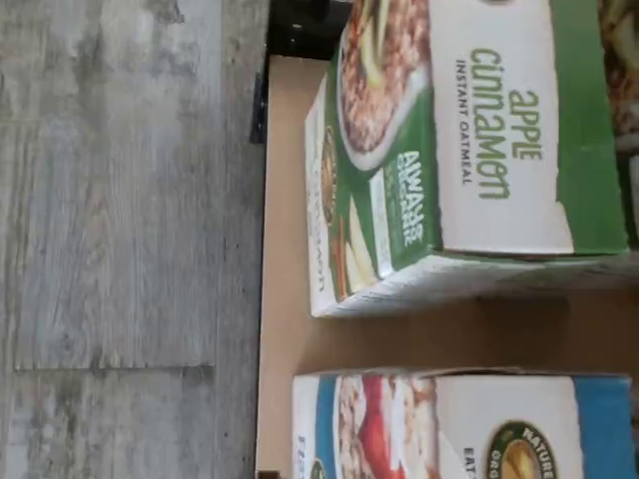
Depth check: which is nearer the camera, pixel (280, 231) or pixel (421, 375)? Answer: pixel (421, 375)
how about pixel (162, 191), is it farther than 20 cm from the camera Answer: yes
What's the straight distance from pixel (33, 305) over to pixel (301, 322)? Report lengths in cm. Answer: 19.3
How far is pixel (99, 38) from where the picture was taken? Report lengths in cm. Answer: 46.8
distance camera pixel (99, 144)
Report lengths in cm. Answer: 45.0
